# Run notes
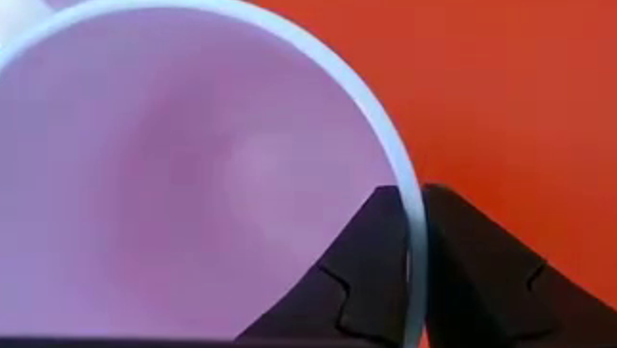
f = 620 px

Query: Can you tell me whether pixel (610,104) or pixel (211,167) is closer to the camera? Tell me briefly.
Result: Pretty sure it's pixel (211,167).
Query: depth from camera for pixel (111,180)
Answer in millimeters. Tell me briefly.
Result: The depth is 143 mm.
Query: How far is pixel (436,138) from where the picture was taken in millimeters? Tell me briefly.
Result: I'd estimate 253 mm.
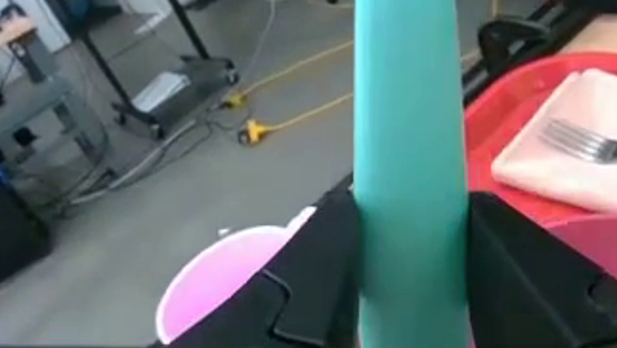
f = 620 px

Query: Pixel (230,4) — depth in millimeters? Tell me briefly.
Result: It's roughly 5094 mm from the lens.
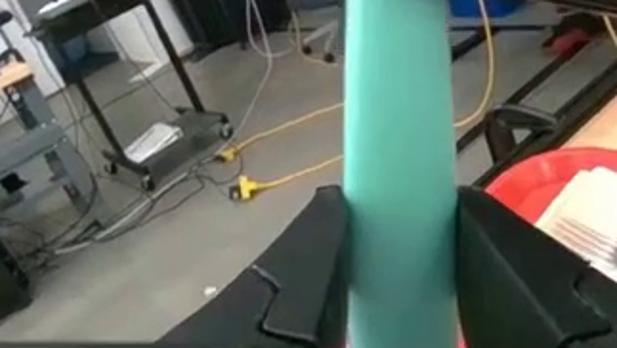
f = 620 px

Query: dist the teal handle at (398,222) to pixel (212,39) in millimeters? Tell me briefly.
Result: The distance is about 5064 mm.
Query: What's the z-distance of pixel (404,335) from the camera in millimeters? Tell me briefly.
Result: Maybe 100 mm.
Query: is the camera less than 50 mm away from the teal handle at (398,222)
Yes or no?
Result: no
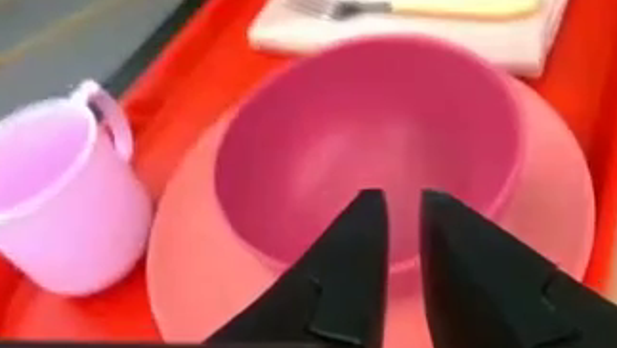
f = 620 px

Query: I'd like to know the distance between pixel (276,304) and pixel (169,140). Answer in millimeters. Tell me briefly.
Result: I get 415 mm.
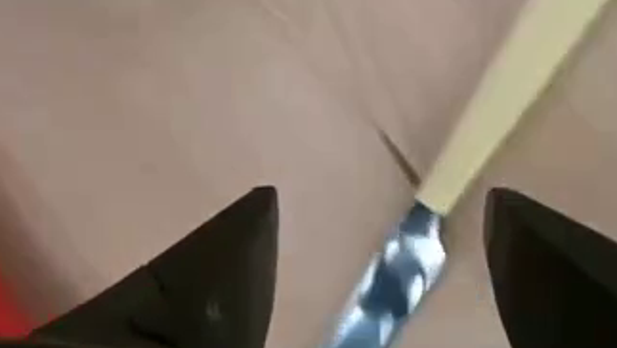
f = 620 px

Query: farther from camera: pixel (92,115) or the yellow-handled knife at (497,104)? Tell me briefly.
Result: I think pixel (92,115).
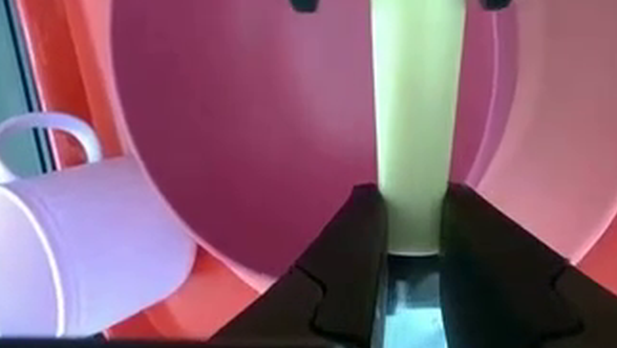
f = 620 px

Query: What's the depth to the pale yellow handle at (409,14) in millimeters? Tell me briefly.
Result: Depth: 94 mm.
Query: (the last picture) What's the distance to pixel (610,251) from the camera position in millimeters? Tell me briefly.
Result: Roughly 218 mm.
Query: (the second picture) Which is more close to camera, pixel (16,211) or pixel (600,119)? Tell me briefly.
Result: Pixel (600,119), by the look of it.
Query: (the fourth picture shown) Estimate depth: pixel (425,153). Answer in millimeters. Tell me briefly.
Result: 335 mm or so.
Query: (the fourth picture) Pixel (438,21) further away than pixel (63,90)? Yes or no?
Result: no
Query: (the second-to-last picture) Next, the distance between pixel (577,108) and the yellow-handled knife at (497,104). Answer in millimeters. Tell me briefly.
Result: It comes to 21 mm.
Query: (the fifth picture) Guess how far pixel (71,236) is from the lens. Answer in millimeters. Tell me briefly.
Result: It's roughly 216 mm from the lens.
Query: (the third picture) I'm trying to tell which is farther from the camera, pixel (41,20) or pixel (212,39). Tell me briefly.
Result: Pixel (212,39) is the farther one.
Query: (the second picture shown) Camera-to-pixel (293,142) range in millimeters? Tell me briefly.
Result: 2657 mm.
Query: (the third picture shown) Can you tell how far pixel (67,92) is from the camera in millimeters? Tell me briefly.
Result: Its depth is about 4048 mm.
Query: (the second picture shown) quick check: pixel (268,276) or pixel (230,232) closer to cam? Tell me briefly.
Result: That would be pixel (268,276).
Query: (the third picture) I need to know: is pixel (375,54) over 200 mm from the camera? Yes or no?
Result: no
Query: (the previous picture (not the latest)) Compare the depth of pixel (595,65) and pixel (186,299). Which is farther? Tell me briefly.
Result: My answer is pixel (595,65).
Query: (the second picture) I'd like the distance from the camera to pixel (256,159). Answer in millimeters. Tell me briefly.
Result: Approximately 2689 mm.
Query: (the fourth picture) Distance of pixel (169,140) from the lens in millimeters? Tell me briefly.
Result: It's 468 mm away.
